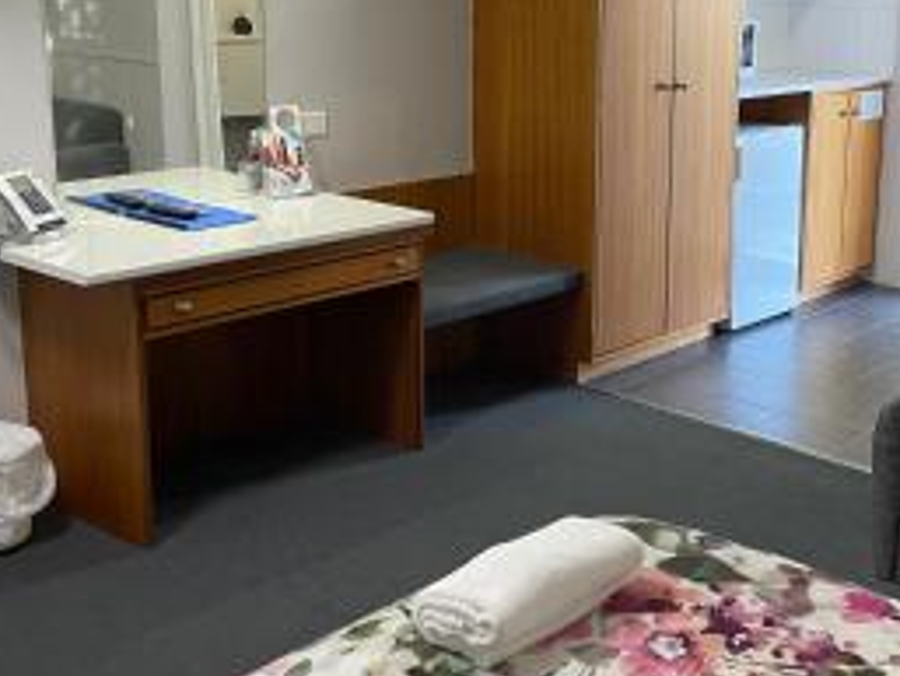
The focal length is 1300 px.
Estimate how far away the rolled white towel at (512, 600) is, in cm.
190.9
